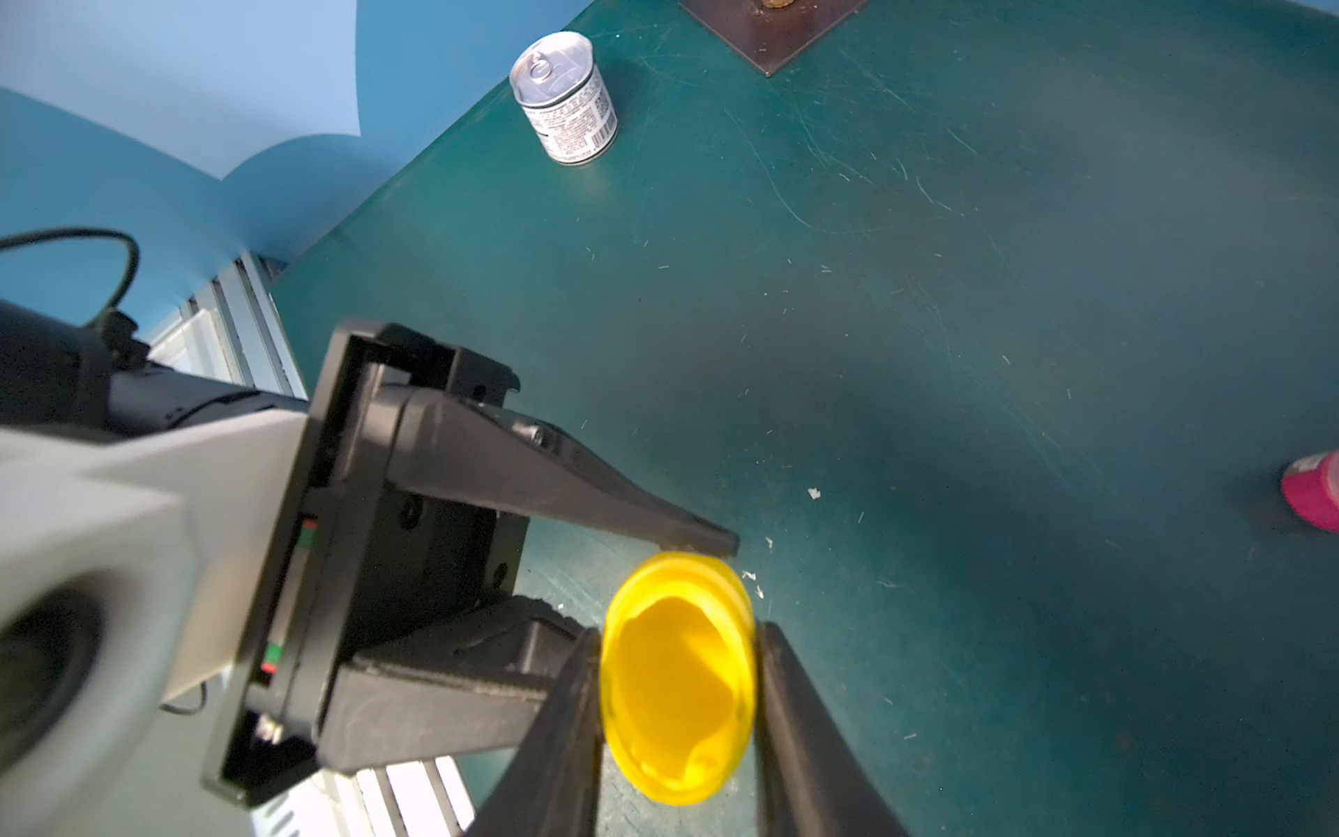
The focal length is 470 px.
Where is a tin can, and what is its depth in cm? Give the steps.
Position in the image: (565, 98)
Endpoints: (525, 114), (605, 85)
Span in pixels = √((605 − 525)² + (114 − 85)²) = 85 px
Actual span ≈ 7.0 cm
Distance = focal length × actual span ÷ span in pixels = 470 × 7.0 ÷ 85 = 38.7 cm
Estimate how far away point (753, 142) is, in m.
0.39
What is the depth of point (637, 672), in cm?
8.5
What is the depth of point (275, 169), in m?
0.46
